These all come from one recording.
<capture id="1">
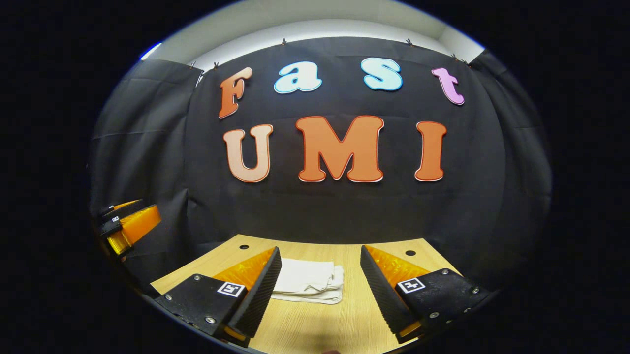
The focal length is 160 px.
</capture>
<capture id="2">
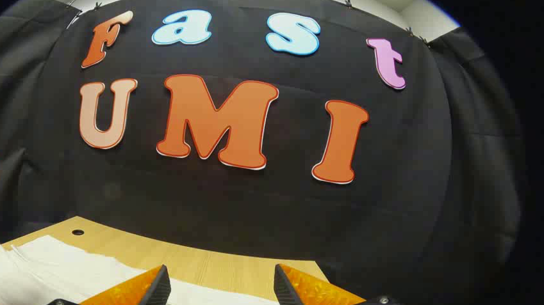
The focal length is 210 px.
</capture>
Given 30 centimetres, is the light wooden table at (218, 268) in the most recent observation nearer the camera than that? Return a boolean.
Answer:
false
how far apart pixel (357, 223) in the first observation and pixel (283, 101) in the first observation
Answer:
My estimate is 70.2 centimetres.
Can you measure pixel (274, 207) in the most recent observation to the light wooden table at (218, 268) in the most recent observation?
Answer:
Estimated: 29.7 centimetres.
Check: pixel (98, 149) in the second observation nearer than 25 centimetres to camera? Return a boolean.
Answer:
false
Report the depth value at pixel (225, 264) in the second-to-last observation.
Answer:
I'd estimate 50.6 centimetres.
